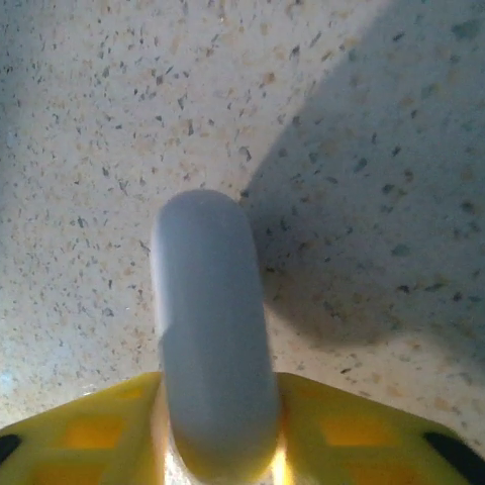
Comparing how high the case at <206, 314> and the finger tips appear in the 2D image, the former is higher.
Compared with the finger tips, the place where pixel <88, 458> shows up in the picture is lower.
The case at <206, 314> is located 27 millimetres from the end effector's fingertips.
